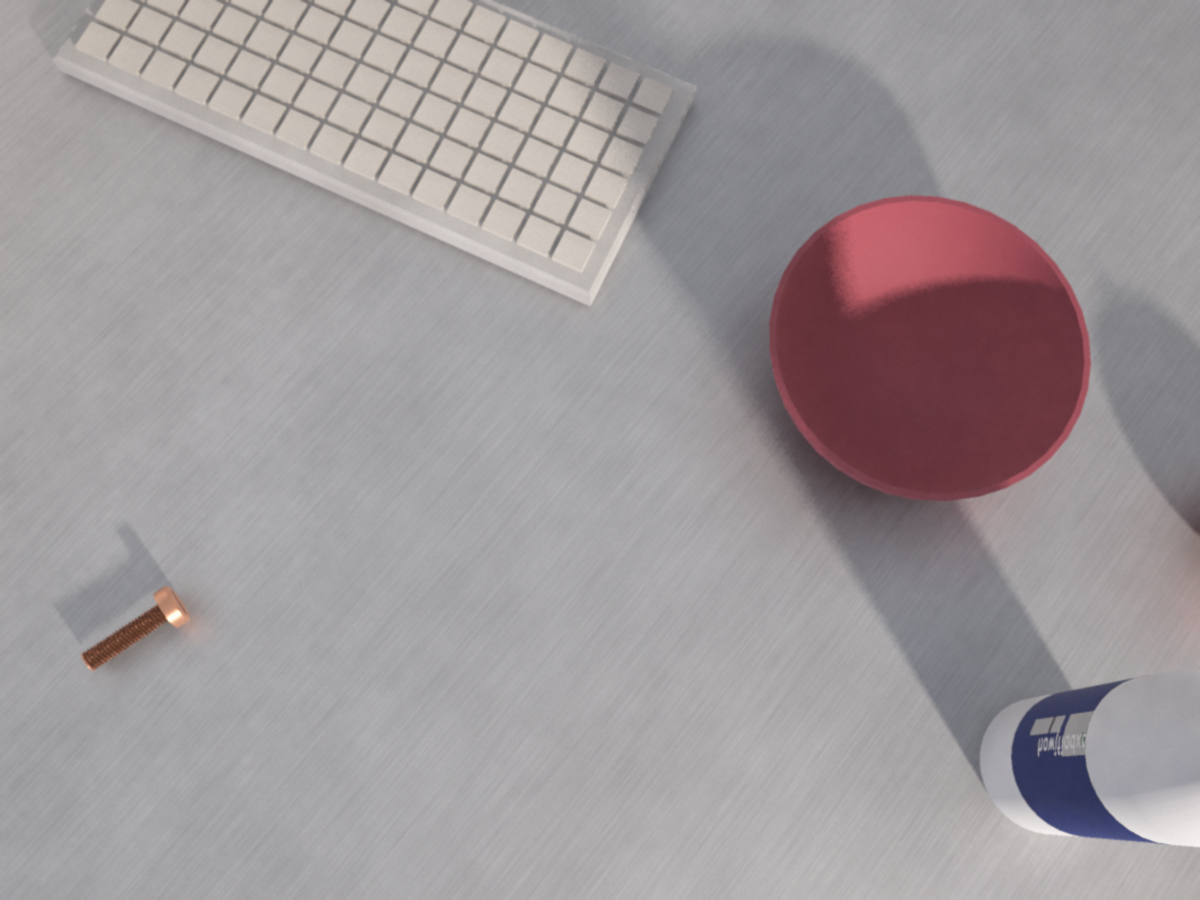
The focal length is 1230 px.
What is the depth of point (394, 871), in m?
0.537
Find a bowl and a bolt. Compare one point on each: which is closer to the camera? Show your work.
Bowl: at (929, 348), depth ≈ 60.7 cm
Bolt: at (138, 628), depth ≈ 54.8 cm
Depths: 54.8 < 60.7
Answer: bolt
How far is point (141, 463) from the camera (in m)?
0.581
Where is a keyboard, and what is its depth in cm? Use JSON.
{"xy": [411, 113], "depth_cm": 62.0}
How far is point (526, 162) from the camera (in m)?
0.612
